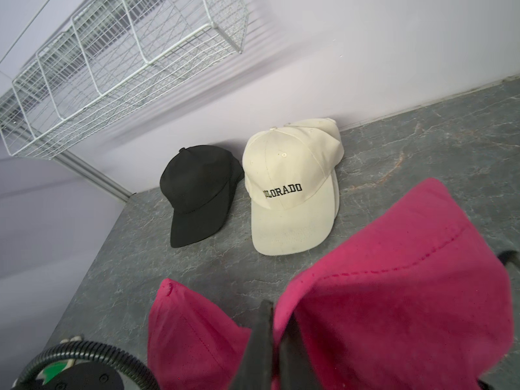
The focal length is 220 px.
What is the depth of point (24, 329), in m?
0.559
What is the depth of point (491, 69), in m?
0.370
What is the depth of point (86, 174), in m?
0.736
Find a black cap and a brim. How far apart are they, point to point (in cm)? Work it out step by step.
Black cap: pixel (202, 175), depth: about 48.1 cm
Brim: pixel (286, 232), depth: about 38.6 cm
Gap in the image plane: about 20.5 cm
Depth gap = 48.1 - 38.6 = 9.5 cm
Total distance = sqrt(gap in the image plane^2 + depth gap^2) = sqrt(20.5^2 + 9.5^2) = 22.6 cm
